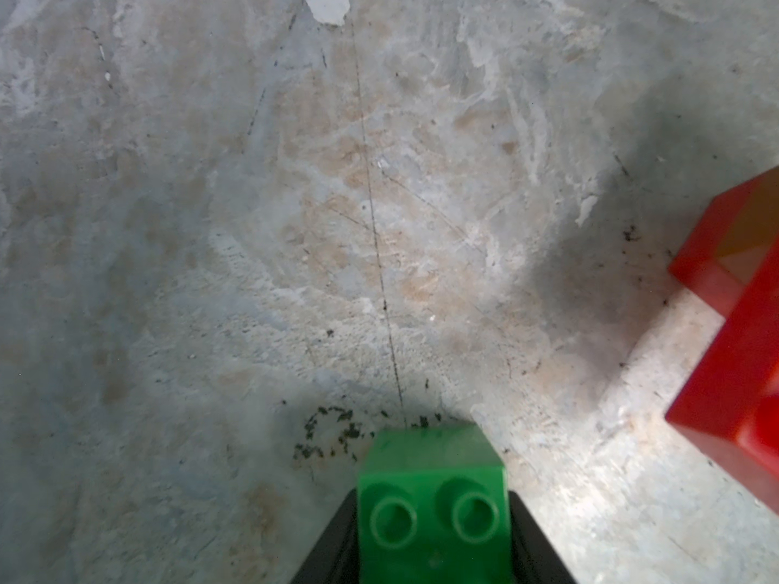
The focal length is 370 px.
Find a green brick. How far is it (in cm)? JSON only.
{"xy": [433, 478], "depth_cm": 7.9}
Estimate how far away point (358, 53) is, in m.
0.128
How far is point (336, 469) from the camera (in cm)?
11.3
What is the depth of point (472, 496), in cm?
7.6
